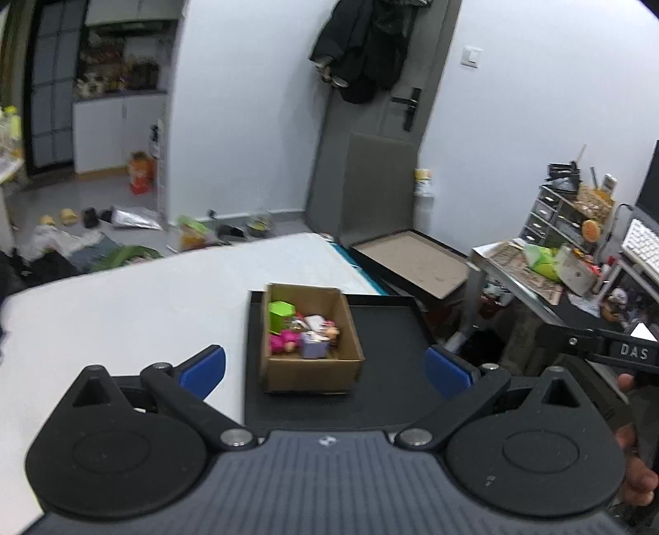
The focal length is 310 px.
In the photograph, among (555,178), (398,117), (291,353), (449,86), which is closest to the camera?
(291,353)

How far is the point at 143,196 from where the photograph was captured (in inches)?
78.27

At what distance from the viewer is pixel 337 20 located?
1137 mm

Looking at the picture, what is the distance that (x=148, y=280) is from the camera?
0.687 metres

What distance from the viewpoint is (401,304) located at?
787 mm

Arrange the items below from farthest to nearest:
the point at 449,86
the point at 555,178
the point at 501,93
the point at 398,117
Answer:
1. the point at 398,117
2. the point at 449,86
3. the point at 501,93
4. the point at 555,178

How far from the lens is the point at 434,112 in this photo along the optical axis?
1.132 metres

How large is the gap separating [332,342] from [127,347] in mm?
420

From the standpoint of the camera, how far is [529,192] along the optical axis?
0.870m

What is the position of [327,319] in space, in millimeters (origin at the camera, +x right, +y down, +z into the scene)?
(5, 96, 680)

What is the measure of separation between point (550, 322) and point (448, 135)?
90.3 cm

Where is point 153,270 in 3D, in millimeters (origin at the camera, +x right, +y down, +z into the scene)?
(-450, -14, 717)

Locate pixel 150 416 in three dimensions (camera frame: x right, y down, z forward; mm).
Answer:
(-42, 34, 60)

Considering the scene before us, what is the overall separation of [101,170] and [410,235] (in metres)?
2.638

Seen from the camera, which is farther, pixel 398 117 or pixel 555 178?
pixel 398 117

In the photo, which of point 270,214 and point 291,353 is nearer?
point 291,353

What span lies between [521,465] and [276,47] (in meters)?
1.823

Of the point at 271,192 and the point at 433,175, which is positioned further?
the point at 271,192

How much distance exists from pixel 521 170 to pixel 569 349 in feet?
3.242

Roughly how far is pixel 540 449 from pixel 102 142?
3.028 meters

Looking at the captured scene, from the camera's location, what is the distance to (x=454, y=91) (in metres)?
1.015

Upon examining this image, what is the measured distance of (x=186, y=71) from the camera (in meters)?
1.176

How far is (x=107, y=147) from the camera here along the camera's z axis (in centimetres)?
203.6
